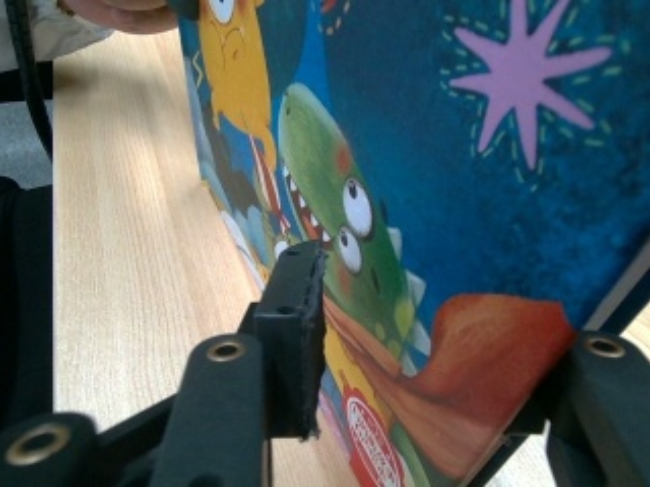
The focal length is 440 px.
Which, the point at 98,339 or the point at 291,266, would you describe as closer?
the point at 291,266

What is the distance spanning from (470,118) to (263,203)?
0.415ft

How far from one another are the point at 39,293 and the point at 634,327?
1.098ft

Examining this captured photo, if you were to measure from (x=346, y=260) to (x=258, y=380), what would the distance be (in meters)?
0.05

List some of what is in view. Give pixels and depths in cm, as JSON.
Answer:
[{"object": "cover", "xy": [492, 153], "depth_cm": 5.9}]

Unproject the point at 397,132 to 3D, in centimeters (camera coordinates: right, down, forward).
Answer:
(1.2, -1.9, 7.5)

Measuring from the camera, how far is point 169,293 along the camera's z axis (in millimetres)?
210

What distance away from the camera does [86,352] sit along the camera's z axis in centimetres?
18.6

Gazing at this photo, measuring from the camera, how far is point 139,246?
230 millimetres

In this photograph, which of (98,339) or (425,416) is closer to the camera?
(425,416)

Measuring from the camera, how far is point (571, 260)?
57mm

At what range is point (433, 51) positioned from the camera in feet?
0.21

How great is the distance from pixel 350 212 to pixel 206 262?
5.73 inches

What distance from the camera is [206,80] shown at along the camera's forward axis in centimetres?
20.7

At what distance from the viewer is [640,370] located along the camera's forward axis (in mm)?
60

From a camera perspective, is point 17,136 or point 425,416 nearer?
point 425,416

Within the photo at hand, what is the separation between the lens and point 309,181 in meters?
0.12

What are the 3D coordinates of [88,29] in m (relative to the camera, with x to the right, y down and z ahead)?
(-0.179, -0.163, 0.344)
